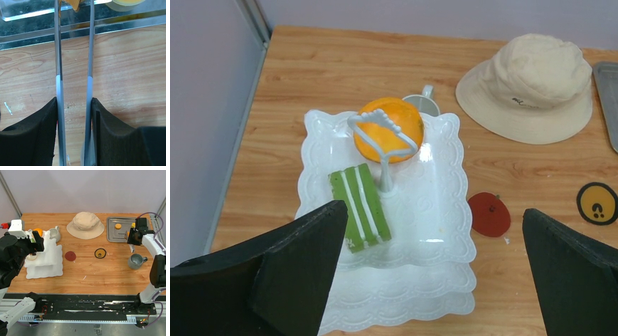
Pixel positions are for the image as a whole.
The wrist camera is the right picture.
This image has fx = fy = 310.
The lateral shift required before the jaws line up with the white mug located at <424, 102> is 1 in left.
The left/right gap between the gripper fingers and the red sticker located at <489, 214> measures 4 in right.
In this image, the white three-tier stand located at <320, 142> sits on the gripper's left.
